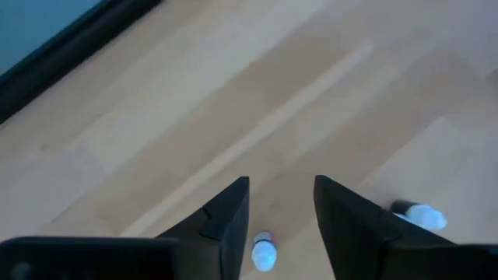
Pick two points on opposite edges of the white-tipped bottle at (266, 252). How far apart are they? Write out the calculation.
Actual size ≈ 1.9 cm
Endpoints: (251, 252), (277, 252)
Size in pixels = 277 - 251 = 26 px
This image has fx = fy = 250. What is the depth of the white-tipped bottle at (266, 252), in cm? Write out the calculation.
Distance from the camera = focal length × actual size / size in pixels = 250 × 1.9 / 26 = 18.3 cm
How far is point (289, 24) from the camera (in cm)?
22.7
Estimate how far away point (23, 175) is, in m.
0.214
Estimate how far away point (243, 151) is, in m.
0.217
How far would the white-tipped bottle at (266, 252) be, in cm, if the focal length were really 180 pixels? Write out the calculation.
Distance from the camera = focal length × actual size / size in pixels = 180 × 1.9 / 26 = 13.2 cm
